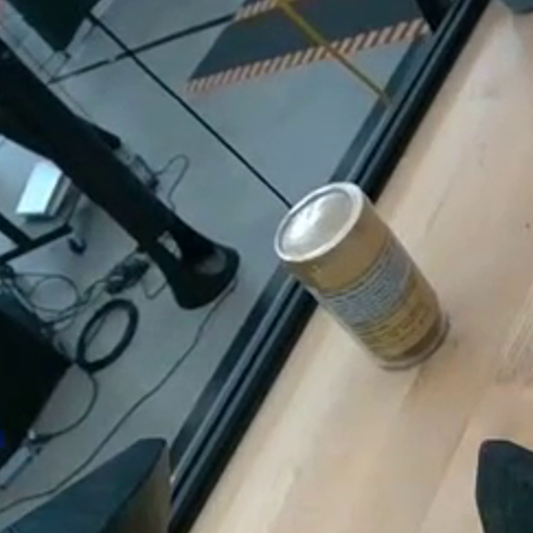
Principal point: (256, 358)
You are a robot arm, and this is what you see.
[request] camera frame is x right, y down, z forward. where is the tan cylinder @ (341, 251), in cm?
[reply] (4.5, -5.7, 37.7)
